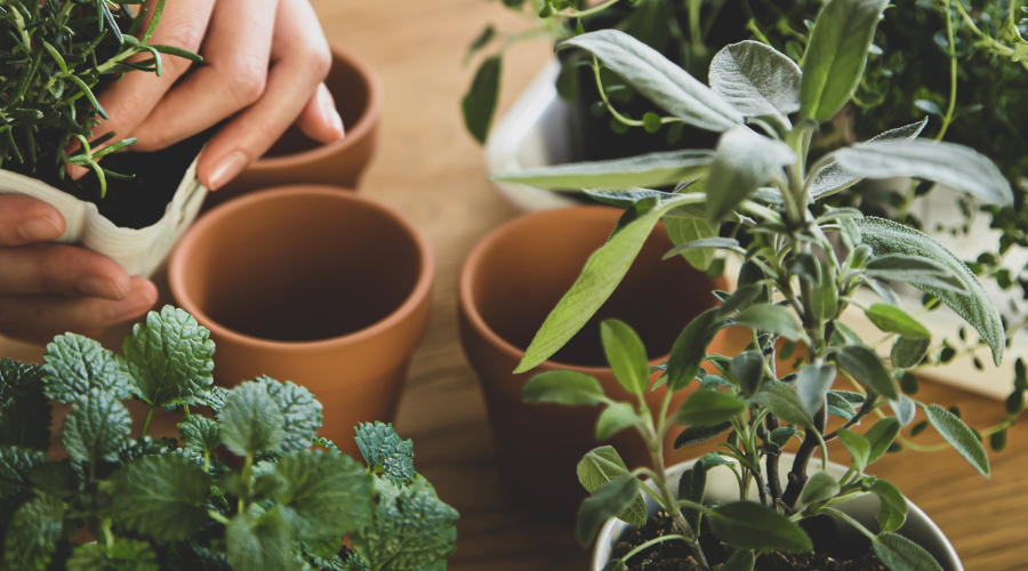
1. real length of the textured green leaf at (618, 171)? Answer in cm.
That's around 7.3 cm.
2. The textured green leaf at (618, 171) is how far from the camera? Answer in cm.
39.8 cm.
